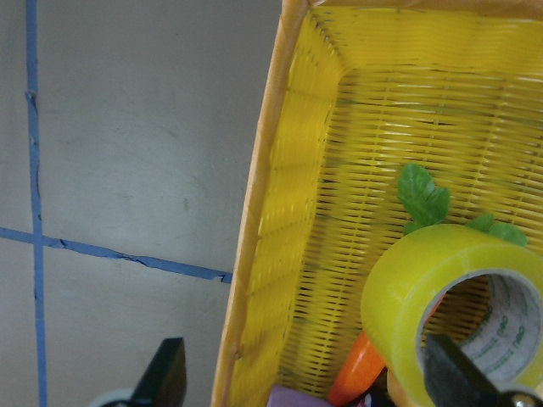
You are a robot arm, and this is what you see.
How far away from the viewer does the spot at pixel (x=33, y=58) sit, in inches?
It's about 12.7 in away.

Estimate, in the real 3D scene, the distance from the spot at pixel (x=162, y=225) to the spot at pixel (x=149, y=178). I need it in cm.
Estimated: 4.1 cm.

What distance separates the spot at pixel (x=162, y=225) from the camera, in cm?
It's roughly 33.1 cm from the lens.

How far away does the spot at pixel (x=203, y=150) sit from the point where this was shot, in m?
0.309 m or so.

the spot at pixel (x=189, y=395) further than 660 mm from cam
nope

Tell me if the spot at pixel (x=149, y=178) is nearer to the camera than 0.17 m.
nope

